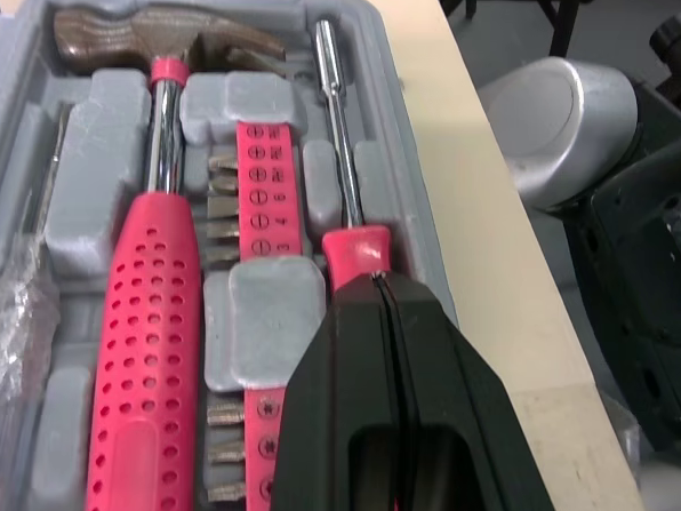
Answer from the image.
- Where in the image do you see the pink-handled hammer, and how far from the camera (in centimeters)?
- column 150, row 320, 10 cm
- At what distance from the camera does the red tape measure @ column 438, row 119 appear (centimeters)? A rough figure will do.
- Not found.
